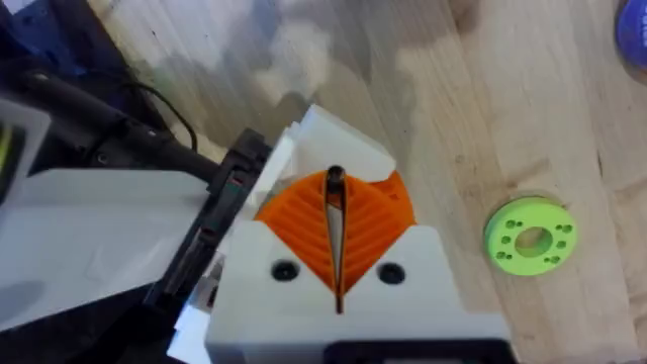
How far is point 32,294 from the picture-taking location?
0.13m

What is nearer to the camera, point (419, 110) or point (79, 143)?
point (79, 143)

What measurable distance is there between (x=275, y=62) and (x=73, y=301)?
258 millimetres

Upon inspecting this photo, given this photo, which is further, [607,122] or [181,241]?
[607,122]

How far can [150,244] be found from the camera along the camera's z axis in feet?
0.53

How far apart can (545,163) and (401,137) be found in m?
0.15

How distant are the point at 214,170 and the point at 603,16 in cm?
35.3

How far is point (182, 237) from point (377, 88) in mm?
236

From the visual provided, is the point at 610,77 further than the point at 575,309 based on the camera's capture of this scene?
No

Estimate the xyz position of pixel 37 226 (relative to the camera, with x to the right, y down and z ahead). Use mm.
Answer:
(-91, 16, 115)

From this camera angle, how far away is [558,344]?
0.46 meters

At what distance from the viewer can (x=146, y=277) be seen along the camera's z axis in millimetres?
172

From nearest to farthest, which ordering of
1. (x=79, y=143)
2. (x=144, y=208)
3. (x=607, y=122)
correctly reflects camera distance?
(x=144, y=208), (x=79, y=143), (x=607, y=122)

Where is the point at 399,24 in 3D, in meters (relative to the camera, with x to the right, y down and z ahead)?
(0.064, -0.135, 0.329)

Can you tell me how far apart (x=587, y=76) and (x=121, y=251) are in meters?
0.40

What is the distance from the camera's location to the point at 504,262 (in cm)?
39.7

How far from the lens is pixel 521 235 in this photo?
1.311 feet

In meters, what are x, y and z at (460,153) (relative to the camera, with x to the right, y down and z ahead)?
(0.133, -0.024, 0.372)

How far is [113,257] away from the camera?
0.15 meters

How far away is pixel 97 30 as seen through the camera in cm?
32.5

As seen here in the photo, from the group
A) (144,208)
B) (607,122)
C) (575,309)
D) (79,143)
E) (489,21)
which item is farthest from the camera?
(575,309)

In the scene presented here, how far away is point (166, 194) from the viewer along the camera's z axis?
0.535ft

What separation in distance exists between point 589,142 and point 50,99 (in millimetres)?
435
